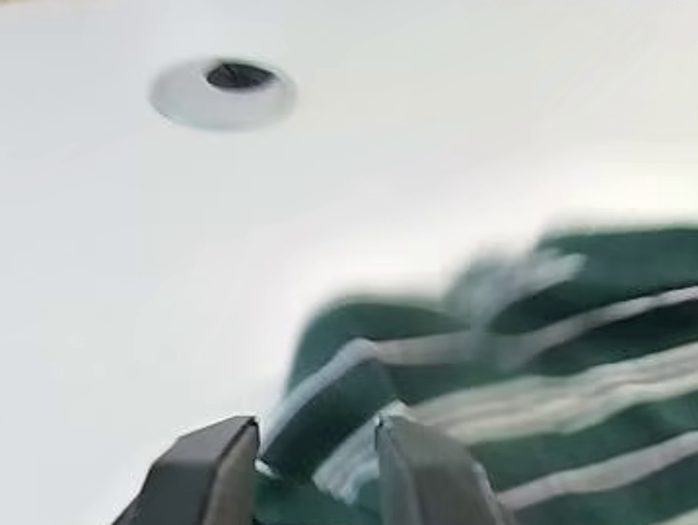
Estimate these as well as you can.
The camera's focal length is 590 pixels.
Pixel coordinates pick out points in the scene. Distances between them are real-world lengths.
Please give distance of pixel 197,148 from pixel 170,417. A rough figure will do.

0.12 meters

How far is pixel 170,417 from me, looking through this camera? A rough figure will do.

0.15 meters

What distance separates pixel 150,506 from the camera? A rough figure will do.

0.06 meters

I'm trying to figure out if pixel 634,290 or pixel 469,352 is closer to the camera. Which?

Pixel 469,352

does pixel 382,364 exceed 0.07 meters in distance from the camera

Yes

Find the depth of pixel 142,438. A rough figure will do.

0.14 meters

What distance separates pixel 197,148 from the camera? A rough figure will do.

0.23 meters

Distance from pixel 150,506 to pixel 469,352? A rough figure will do.

0.11 meters

